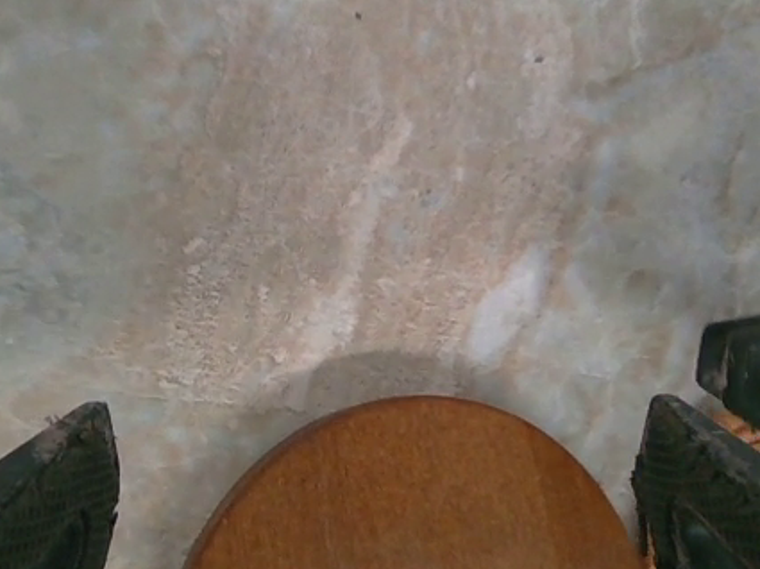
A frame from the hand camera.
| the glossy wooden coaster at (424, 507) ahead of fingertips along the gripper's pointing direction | 3.3 cm |
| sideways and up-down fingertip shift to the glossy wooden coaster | right: 1.1 cm, down: 5.5 cm |
